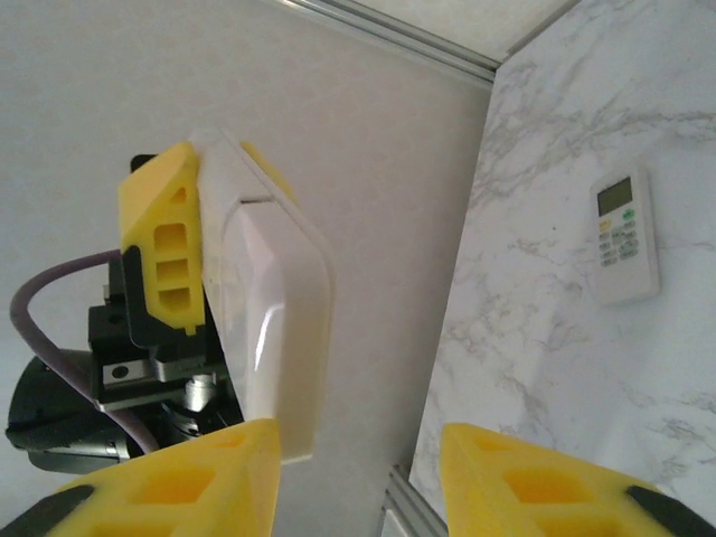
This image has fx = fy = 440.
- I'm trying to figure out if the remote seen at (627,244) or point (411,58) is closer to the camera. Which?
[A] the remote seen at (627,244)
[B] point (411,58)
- [A]
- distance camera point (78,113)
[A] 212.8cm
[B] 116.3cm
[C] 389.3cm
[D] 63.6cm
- [D]
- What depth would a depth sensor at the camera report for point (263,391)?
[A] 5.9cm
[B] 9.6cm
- [B]
